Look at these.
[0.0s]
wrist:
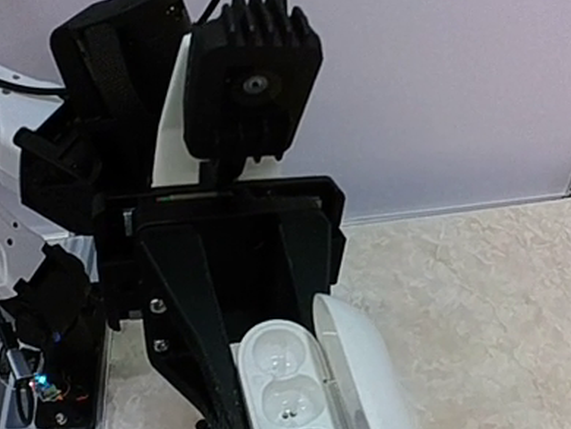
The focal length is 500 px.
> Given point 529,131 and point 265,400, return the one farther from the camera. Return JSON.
{"estimate": "point 529,131"}
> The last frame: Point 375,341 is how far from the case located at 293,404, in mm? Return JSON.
{"estimate_mm": 27}
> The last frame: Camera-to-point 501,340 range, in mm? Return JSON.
{"estimate_mm": 523}
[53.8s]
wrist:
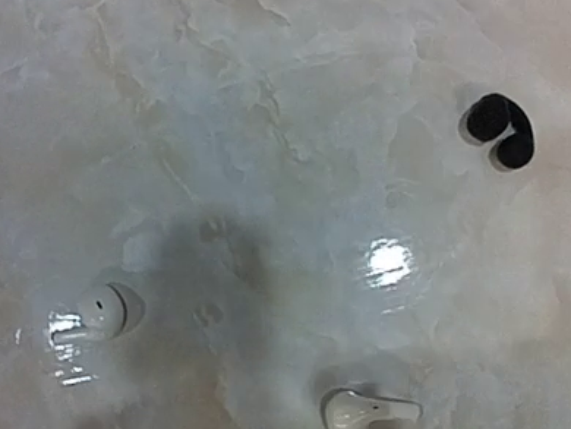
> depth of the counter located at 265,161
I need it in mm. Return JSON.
{"estimate_mm": 169}
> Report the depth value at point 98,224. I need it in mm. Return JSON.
{"estimate_mm": 169}
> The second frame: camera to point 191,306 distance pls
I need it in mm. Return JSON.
{"estimate_mm": 165}
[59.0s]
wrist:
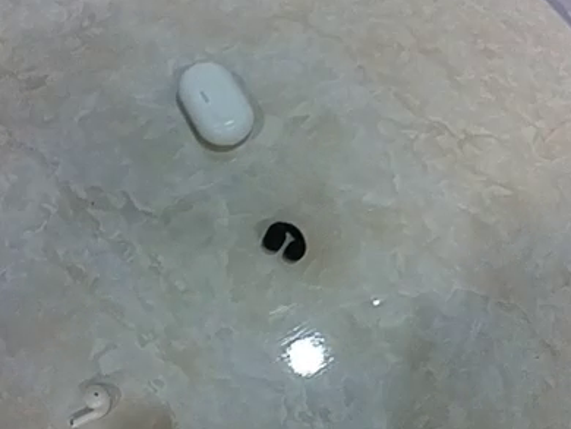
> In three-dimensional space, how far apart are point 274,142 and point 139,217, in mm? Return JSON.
{"estimate_mm": 105}
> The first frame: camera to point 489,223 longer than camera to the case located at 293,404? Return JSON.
{"estimate": true}
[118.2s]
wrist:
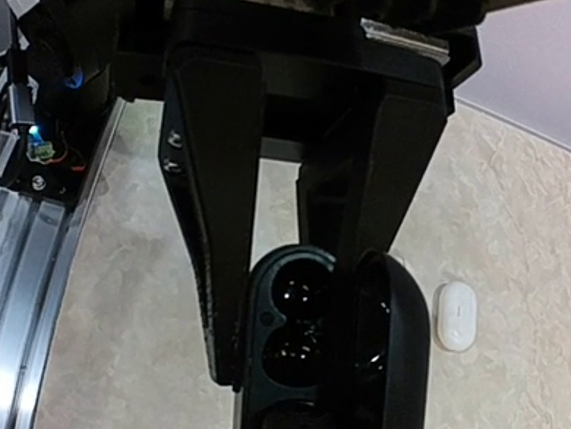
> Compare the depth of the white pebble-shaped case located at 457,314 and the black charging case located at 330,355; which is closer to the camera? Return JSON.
{"estimate": "black charging case"}
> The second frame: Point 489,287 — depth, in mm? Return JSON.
{"estimate_mm": 161}
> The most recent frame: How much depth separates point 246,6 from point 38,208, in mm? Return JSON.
{"estimate_mm": 264}
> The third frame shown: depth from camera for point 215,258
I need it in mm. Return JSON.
{"estimate_mm": 310}
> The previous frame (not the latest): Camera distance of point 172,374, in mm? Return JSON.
{"estimate_mm": 283}
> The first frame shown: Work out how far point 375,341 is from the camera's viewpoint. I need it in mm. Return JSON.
{"estimate_mm": 122}
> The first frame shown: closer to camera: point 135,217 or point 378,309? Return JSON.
{"estimate": "point 135,217"}
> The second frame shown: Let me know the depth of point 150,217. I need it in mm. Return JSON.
{"estimate_mm": 169}
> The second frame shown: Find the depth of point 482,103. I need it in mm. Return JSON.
{"estimate_mm": 158}
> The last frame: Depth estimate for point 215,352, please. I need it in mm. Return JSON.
{"estimate_mm": 115}
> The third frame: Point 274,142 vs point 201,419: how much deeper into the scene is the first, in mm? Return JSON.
{"estimate_mm": 69}
